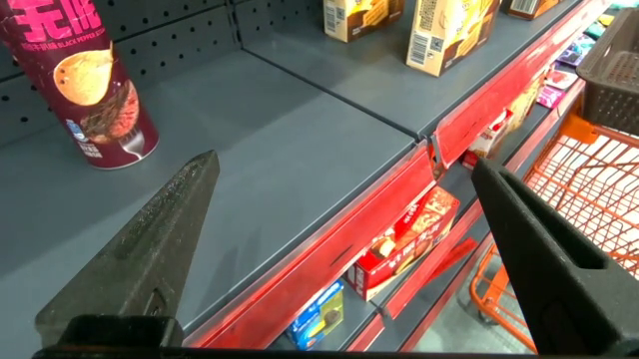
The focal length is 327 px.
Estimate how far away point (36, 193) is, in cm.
26.5
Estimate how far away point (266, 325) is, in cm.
22.6
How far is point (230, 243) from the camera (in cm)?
22.5
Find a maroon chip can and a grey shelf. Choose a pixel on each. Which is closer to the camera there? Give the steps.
Maroon chip can: at (90, 90), depth ≈ 23.7 cm
Grey shelf: at (298, 149), depth ≈ 28.3 cm
Comparison: 23.7 < 28.3
Closer: maroon chip can
